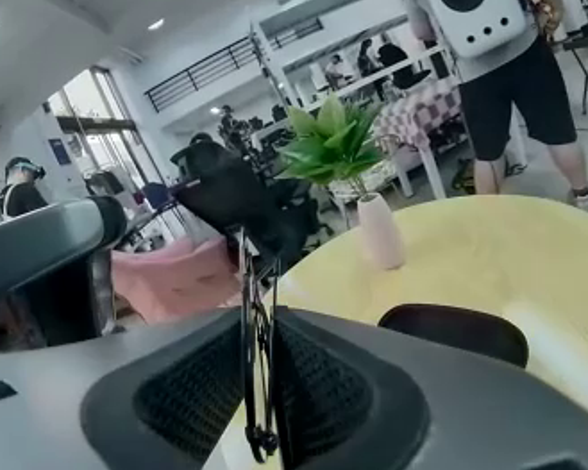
In the real scene, the spot at [63, 240] and the spot at [63, 152] are separated by 471 cm, point to point.
Subtracting the depth of the spot at [54, 27] from that of the spot at [63, 152] gives 173 cm.
Of the spot at [42, 159] and the spot at [238, 201], the camera is closer to the spot at [238, 201].
Of the spot at [401, 202] and the spot at [445, 270], the camera is closer to the spot at [445, 270].
The spot at [63, 240] lies at roughly 10 cm from the camera.
The direct distance between the spot at [238, 201] and the spot at [401, 202] works out to 141 cm.
